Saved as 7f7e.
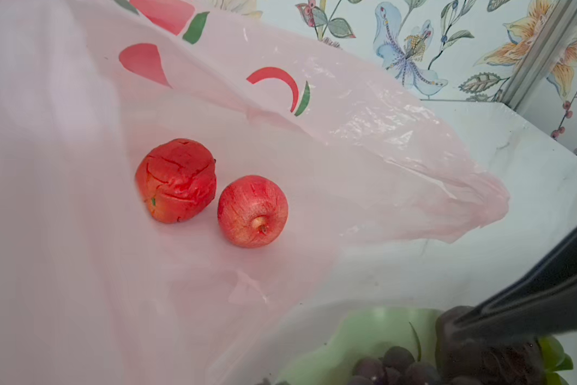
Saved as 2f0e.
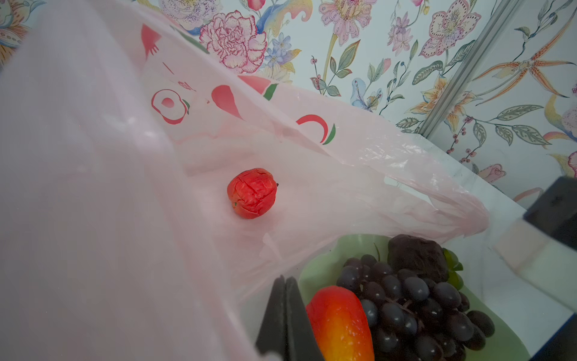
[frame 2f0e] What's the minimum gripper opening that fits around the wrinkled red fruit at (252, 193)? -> To grasp the wrinkled red fruit at (252, 193), the gripper must open about 0.068 m.
